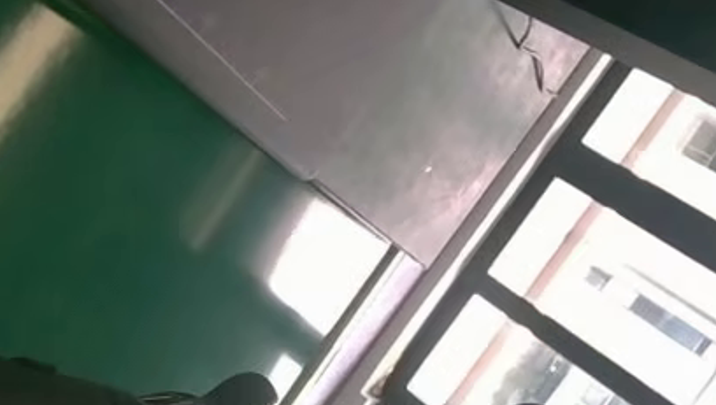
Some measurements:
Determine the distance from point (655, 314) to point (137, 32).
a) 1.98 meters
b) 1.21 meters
a
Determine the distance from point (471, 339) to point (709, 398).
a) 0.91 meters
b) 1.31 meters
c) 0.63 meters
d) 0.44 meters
c
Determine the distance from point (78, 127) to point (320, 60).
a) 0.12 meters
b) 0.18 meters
a
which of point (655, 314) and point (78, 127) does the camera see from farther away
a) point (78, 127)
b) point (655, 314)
b
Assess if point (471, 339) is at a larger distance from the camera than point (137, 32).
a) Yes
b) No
a
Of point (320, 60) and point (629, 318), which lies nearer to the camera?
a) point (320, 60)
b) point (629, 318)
a
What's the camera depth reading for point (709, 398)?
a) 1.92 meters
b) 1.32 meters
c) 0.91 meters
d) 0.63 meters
a
